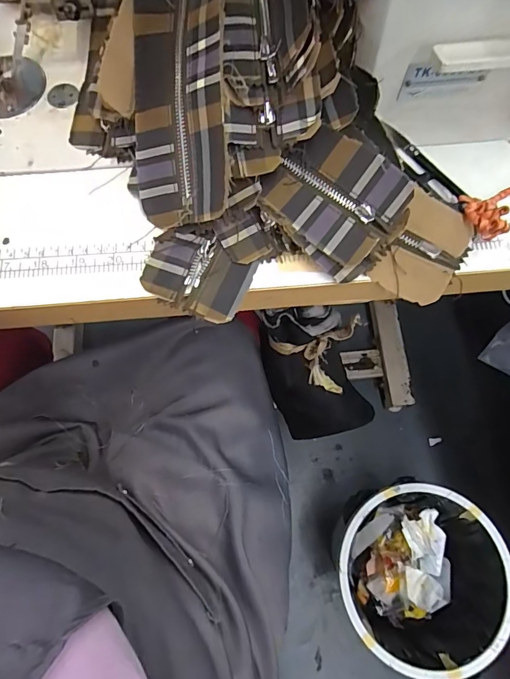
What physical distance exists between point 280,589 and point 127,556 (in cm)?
19.2

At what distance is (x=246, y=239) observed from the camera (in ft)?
0.929

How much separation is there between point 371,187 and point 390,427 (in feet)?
2.669

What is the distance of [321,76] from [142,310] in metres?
0.192

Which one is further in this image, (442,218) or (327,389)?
(327,389)

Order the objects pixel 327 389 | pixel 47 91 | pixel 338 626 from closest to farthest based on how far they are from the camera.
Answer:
pixel 47 91 < pixel 327 389 < pixel 338 626

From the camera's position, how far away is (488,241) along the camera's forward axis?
0.945 feet

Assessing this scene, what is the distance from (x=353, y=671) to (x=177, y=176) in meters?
0.988

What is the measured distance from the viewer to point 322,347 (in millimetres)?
441

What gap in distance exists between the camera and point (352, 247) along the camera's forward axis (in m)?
0.270

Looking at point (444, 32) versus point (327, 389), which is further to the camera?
point (327, 389)

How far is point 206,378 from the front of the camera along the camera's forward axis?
1.475ft

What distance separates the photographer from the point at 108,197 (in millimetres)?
302

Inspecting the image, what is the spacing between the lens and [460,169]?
0.302m

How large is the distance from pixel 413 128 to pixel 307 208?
0.133m

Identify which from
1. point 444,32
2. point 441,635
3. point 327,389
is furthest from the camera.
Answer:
point 441,635

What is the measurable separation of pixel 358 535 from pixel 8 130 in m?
0.764

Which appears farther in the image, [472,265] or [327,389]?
[327,389]

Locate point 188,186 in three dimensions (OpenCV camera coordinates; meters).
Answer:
(-0.044, -0.101, 0.277)

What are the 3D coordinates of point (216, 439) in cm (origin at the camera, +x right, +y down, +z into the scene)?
(-3.8, 10.0, 41.9)

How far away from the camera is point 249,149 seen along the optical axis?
27.1 centimetres

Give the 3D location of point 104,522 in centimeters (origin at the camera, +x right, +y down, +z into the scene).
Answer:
(-11.7, 14.3, 32.8)

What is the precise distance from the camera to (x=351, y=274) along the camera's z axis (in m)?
0.277
